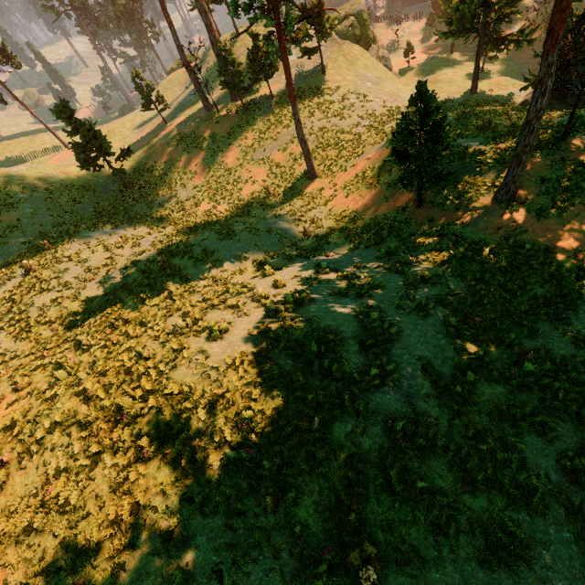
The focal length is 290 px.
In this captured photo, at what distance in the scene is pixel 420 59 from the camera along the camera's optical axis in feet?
165

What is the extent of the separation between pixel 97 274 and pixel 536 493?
20.4 meters

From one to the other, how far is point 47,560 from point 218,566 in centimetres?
301

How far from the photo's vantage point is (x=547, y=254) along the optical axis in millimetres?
11672

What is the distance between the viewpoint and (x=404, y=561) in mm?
5129

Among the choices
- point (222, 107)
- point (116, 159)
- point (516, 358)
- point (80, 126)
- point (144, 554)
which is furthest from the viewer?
point (222, 107)

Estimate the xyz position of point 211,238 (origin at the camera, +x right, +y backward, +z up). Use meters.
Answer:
(-5.25, -18.98, 3.53)

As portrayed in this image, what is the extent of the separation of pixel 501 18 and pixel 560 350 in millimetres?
37603

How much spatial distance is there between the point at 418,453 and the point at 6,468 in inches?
351

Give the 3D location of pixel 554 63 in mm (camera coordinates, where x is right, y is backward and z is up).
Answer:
(8722, -9742, 7626)

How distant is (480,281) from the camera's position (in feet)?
36.0

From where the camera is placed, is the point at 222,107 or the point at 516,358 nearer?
the point at 516,358

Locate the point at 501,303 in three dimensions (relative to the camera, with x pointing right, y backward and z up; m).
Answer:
(7.04, -9.86, -0.35)

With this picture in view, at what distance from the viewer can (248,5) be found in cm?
1550

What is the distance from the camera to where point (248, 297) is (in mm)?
11070

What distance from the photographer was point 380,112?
101 ft

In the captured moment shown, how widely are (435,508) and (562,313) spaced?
26.1 ft

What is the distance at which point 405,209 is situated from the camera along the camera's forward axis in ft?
56.3

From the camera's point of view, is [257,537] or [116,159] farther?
[116,159]

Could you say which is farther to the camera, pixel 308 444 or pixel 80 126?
pixel 80 126

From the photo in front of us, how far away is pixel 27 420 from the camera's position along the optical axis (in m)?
7.45

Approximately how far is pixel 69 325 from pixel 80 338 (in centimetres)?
312

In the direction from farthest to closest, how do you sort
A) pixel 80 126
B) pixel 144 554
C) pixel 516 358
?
pixel 80 126
pixel 516 358
pixel 144 554
